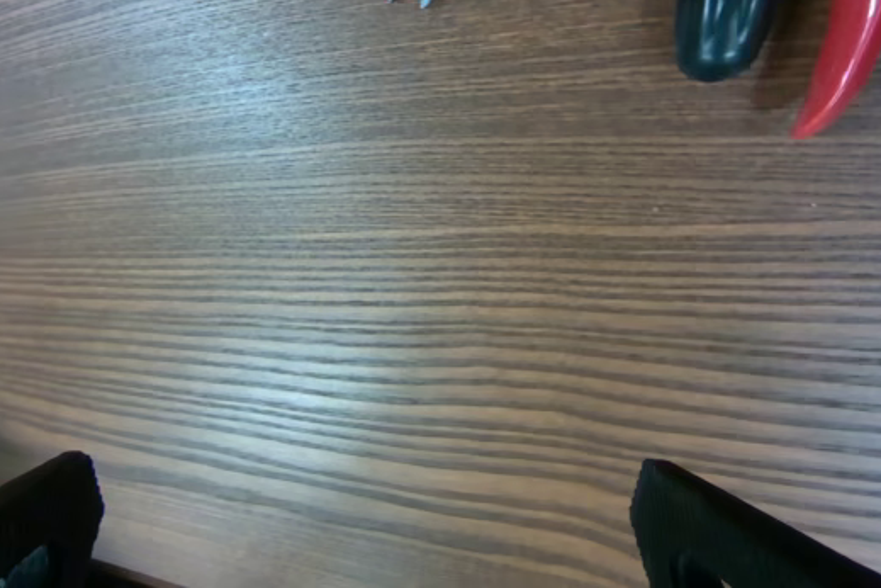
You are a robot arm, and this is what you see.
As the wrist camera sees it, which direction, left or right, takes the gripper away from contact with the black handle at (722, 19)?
left
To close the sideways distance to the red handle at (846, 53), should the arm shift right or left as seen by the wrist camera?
right
